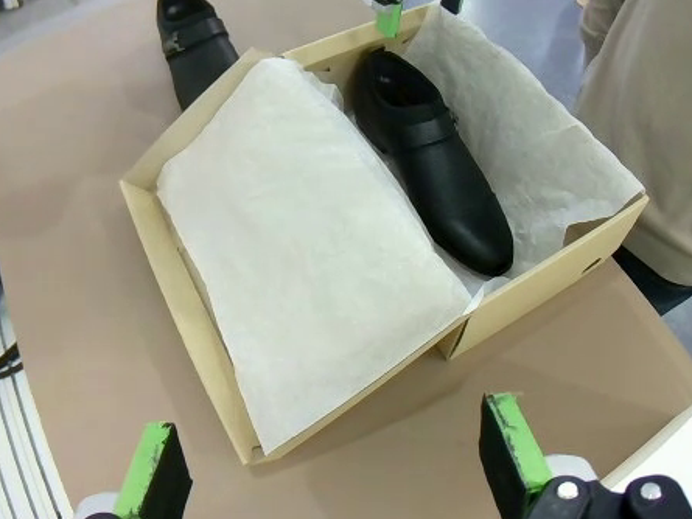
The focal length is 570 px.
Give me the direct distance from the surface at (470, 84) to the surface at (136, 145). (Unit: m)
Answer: The distance of the surface at (470, 84) from the surface at (136, 145) is about 0.411 metres.
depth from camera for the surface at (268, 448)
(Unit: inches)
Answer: The depth of the surface at (268, 448) is 17.6 inches.
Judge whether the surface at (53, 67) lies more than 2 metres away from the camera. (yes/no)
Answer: No.
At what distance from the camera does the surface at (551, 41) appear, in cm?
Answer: The camera is separated from the surface at (551, 41) by 183.5 centimetres.
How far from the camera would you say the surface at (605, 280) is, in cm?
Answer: Looking through the camera, the surface at (605, 280) is about 50.3 centimetres away.
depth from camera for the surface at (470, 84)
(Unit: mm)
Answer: Along the camera's viewing axis, the surface at (470, 84) is 543 millimetres out.
